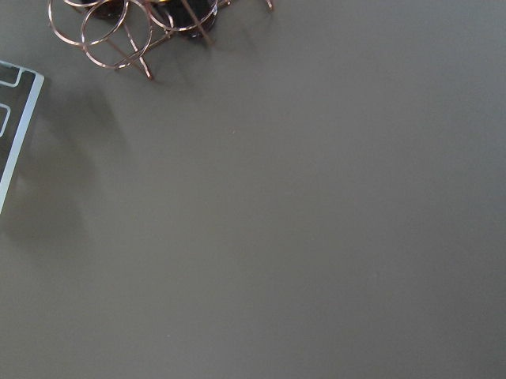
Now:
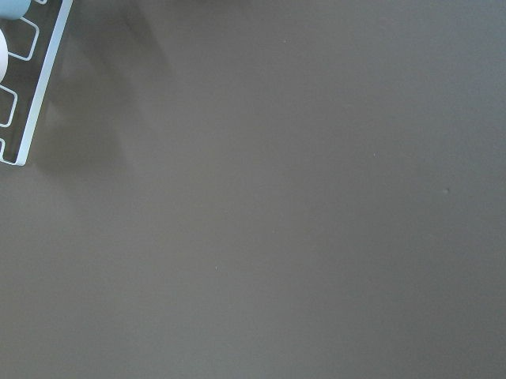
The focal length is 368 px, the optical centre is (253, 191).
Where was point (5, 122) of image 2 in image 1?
out of view
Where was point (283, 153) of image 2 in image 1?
[176, 283]
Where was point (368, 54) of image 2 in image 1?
[257, 202]
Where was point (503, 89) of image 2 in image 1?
[372, 247]
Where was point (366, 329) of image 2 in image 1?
out of view
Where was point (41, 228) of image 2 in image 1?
out of view
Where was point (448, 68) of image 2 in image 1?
[326, 222]
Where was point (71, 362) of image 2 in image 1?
out of view
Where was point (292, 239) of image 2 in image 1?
[176, 365]
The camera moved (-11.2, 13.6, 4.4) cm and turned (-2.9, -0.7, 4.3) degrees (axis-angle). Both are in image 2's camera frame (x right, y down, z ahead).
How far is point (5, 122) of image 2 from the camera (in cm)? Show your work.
In image 1: out of view, so can't triangulate
Estimated depth: about 41.7 cm
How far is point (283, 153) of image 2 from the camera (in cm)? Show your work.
In image 1: (176, 283)
Lens distortion: small
Corrected for the turn = (176, 283) rotated by (2.9, 0.7, -4.3) degrees = (188, 269)
Disparity in y = 269 - 153 = 116 px
Pixels from centre = 269 - 191 = 78 px
Depth = (focal length * move down - pixels from centre * move ahead) / disparity = (368 * 13.6 - 78 * 4.4) / 116 = (5004.8 - 343.2) / 116 = 4661.6 / 116 = 40.2 cm
